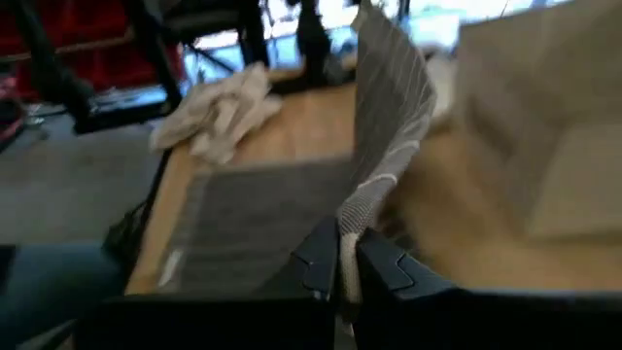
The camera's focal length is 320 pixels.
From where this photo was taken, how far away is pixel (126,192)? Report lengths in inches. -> 73.1
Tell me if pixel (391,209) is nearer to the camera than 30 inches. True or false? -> true
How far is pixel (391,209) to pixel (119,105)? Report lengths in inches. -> 30.1
